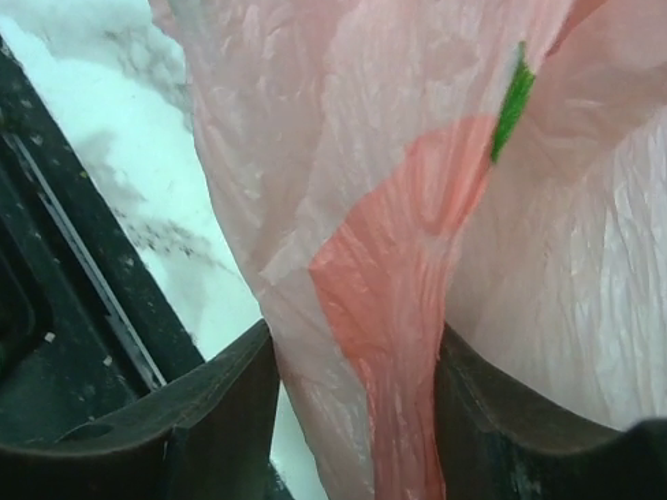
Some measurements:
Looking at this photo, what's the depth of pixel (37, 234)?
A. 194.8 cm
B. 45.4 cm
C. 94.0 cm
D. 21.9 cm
D
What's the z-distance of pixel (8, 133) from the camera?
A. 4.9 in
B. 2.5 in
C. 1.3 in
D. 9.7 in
D
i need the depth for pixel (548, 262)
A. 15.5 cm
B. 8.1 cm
A
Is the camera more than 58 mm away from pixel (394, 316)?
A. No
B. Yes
B
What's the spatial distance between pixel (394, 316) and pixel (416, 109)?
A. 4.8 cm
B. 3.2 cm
A
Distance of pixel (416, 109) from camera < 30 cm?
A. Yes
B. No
A
